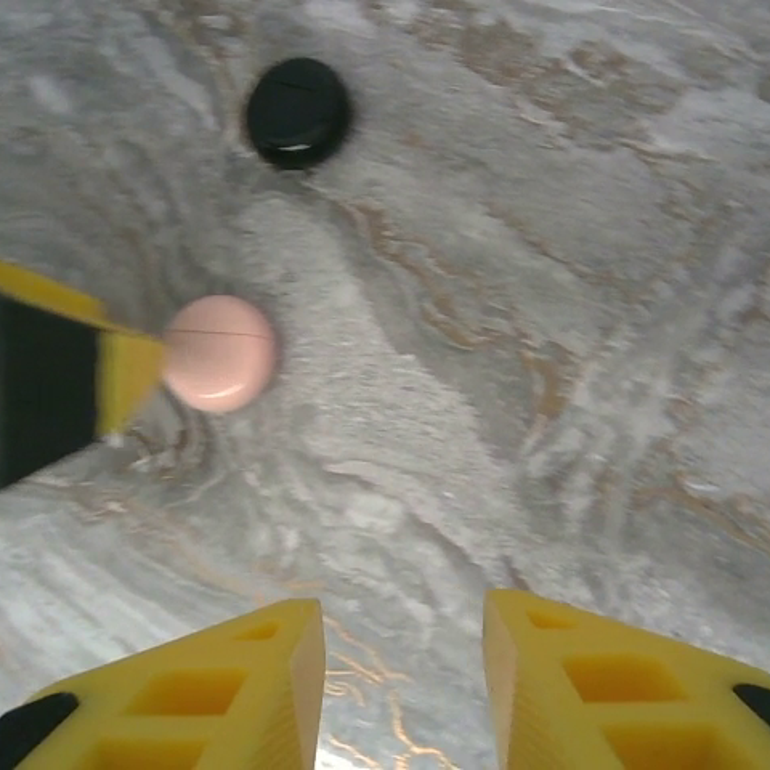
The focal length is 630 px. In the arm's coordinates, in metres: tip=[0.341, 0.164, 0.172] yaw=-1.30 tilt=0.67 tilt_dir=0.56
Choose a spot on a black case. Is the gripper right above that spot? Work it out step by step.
Black case: pixel (299, 111)
Where the gripper would land: (487, 552)
Gap right in the picture ≈ -0.070 m
Gap up in the picture ≈ 0.185 m
Picture right, in the arm's axes = (cos(yaw), sin(yaw)) = (cos(-1.30), sin(-1.30)) = (0.267, -0.964)
Picture up, in the arm's axes = (-sin(yaw), cos(yaw)) = (0.964, 0.267)
Move = gap right * picture right + gap up * picture up = -0.070 * (0.267, -0.964) + 0.185 * (0.964, 0.267) = (0.160, 0.117) m
Target = tip + move = (0.341, 0.164) + (0.160, 0.117) = (0.501, 0.281) m
Distance to move = sqrt(0.160^2 + 0.117^2) = 0.198 m
Lined up (within 0.02 m)? 0.198 >= 0.02, so no
